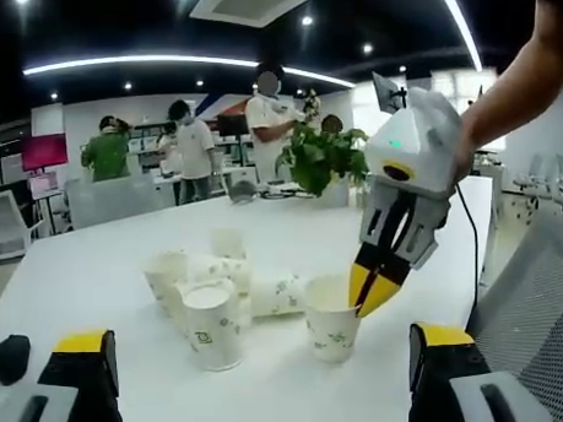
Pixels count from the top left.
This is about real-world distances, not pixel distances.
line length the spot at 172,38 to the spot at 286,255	13 ft
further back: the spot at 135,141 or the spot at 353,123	The spot at 353,123
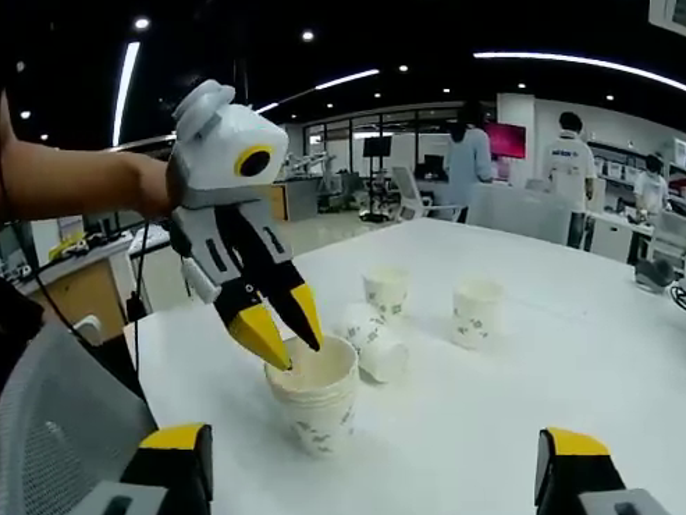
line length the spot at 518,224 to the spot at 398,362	3 ft
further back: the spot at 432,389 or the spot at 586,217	The spot at 586,217
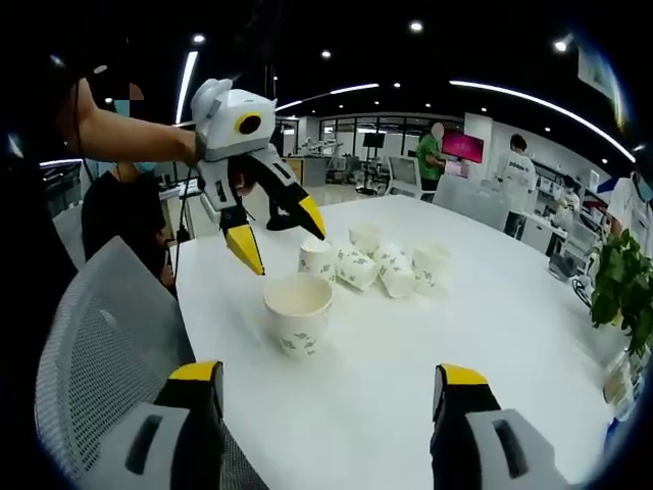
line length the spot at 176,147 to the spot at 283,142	20 ft
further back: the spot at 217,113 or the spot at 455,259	The spot at 455,259
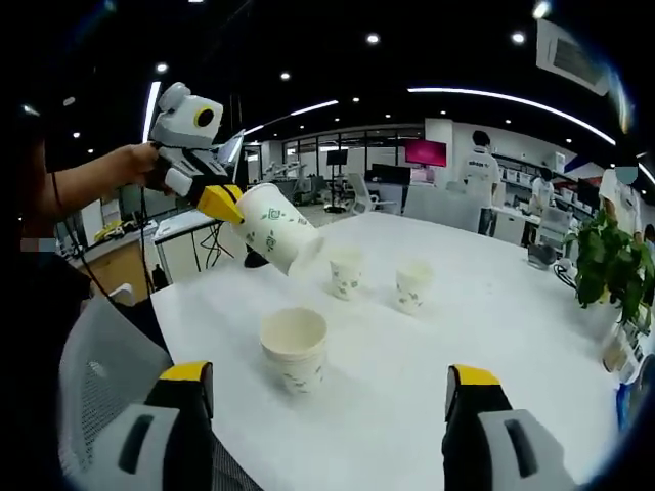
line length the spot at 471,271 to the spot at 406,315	1 ft
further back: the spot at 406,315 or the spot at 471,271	The spot at 471,271
